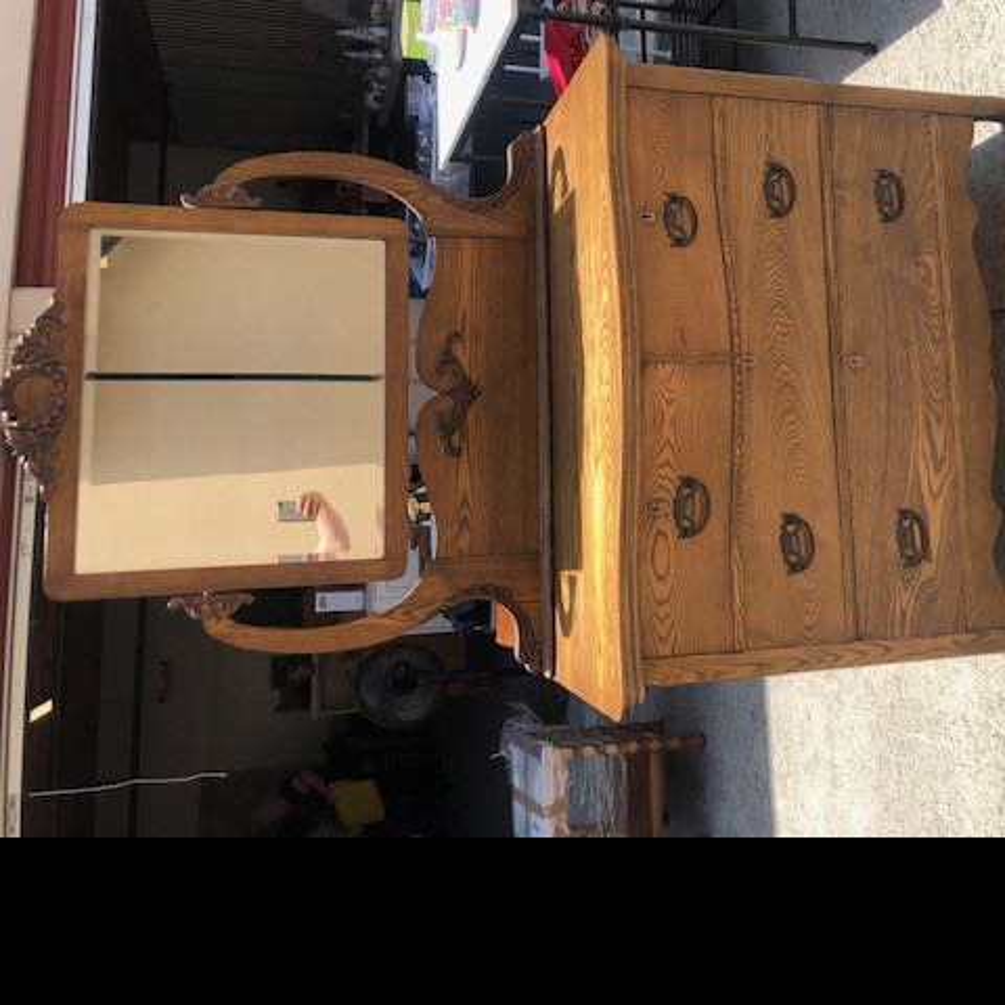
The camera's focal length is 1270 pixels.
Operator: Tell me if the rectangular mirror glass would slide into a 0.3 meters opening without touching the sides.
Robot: No
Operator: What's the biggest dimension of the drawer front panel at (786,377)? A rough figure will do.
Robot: Around 0.9 meters, longest side.
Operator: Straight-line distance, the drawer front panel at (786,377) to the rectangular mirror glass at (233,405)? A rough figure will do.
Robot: They're about 0.9 meters apart.
